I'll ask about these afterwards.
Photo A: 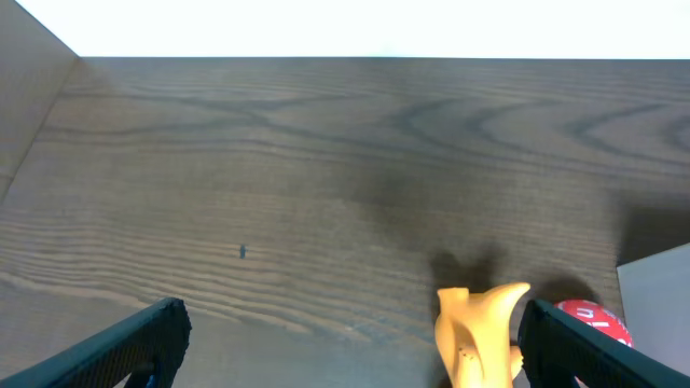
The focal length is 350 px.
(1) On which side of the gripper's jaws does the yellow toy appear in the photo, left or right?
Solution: right
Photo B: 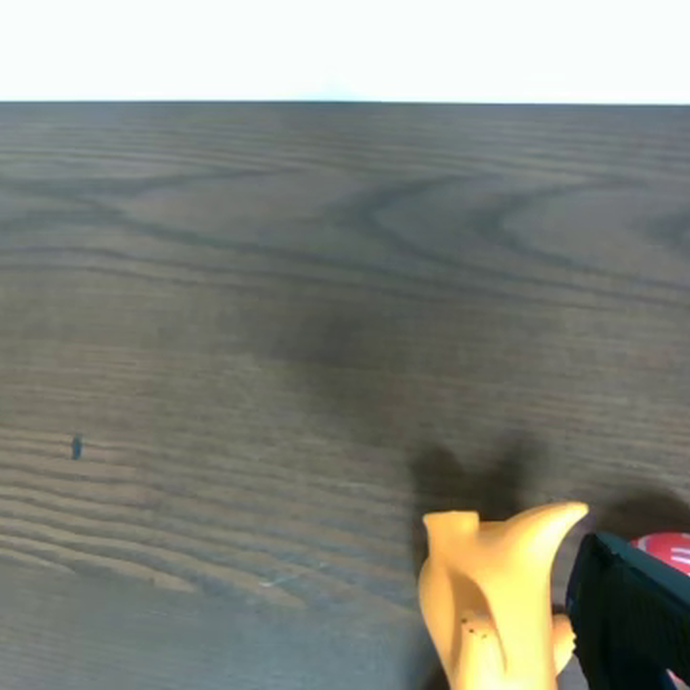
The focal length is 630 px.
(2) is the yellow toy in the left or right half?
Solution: right
